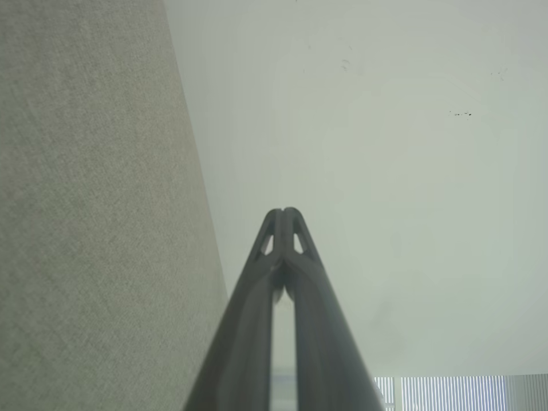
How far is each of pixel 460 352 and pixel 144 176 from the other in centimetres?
114.5

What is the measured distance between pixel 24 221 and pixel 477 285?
41.61 inches

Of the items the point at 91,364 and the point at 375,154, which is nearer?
the point at 91,364

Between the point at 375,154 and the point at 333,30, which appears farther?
the point at 375,154

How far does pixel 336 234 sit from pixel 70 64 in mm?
677

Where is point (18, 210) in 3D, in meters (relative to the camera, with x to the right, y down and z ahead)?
(-0.130, 0.003, 0.147)

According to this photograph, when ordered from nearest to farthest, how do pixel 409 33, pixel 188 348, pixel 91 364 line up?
1. pixel 91 364
2. pixel 188 348
3. pixel 409 33

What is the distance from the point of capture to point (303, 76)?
53.6 centimetres

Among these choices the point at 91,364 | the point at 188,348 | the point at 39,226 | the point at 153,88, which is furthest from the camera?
the point at 188,348

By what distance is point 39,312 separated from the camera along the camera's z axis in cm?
16.0

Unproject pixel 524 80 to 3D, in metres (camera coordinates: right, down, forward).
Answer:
(0.514, -0.257, 0.512)

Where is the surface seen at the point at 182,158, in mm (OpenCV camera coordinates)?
(-111, -57, 349)

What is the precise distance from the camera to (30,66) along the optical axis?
0.150 m

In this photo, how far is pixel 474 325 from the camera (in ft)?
2.835

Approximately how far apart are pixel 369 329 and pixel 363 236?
45.3 centimetres

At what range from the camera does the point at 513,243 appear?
75.6cm

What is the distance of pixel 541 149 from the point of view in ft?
1.946

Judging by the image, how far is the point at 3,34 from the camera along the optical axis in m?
0.135

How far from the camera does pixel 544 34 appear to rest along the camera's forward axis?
0.460 m

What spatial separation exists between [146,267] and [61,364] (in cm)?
9.8

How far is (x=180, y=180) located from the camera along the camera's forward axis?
0.341 meters

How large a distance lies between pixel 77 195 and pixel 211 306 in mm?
305

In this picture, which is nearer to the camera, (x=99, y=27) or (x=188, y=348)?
(x=99, y=27)
